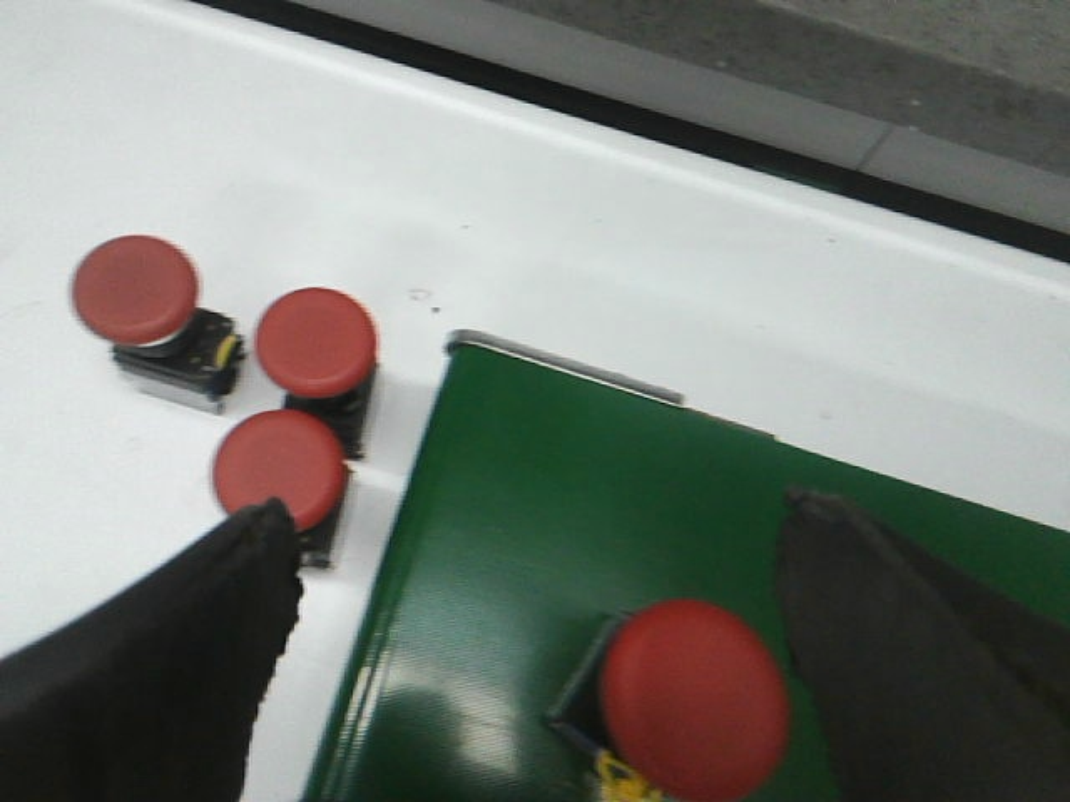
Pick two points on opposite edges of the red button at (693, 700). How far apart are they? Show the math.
True size ≈ 3.8 cm
Opposite edges: (602, 700), (788, 700)
Size in the image = 788 - 602 = 186 px
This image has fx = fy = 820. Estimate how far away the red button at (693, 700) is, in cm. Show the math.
Distance from the camera = focal length · true size / size in the image = 820 · 3.8 / 186 = 16.8 cm
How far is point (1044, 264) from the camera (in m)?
0.40
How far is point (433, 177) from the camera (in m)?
0.38
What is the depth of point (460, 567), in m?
0.24
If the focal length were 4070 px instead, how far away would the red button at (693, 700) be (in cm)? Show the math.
Distance from the camera = focal length · true size / size in the image = 4070 · 3.8 / 186 = 83.2 cm
